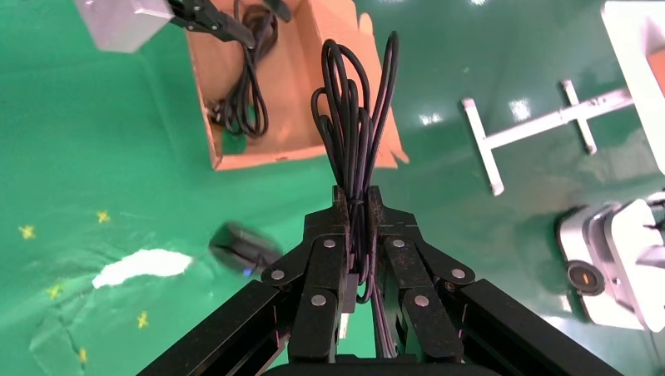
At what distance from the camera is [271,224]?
0.499m

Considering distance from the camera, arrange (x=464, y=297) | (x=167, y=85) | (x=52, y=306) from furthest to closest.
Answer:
(x=167, y=85) > (x=52, y=306) > (x=464, y=297)

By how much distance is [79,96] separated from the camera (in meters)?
0.424

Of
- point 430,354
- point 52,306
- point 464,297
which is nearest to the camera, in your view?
point 430,354

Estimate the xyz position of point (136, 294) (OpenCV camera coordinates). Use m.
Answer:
(-0.224, 0.122, 0.411)

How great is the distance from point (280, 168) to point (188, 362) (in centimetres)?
45.5

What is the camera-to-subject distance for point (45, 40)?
1.376 feet

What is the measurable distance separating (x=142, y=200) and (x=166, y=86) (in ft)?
0.498

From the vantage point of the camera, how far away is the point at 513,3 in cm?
96.0

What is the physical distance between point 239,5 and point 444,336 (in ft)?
1.872

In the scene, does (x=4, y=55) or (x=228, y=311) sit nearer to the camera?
(x=228, y=311)

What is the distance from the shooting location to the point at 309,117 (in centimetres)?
56.1

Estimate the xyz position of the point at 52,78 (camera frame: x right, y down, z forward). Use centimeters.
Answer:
(-32.3, -12.6, 41.5)

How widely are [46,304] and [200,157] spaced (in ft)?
0.750

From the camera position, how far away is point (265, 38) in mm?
548

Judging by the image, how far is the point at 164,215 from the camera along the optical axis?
1.445ft

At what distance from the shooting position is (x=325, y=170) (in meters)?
0.554

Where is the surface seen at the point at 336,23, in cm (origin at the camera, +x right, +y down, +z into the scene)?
(0.7, -27.8, 61.4)

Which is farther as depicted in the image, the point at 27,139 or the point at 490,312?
the point at 27,139

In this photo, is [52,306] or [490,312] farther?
[52,306]

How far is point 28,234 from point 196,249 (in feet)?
0.558

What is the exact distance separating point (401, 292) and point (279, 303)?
32mm

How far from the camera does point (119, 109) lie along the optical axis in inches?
17.34
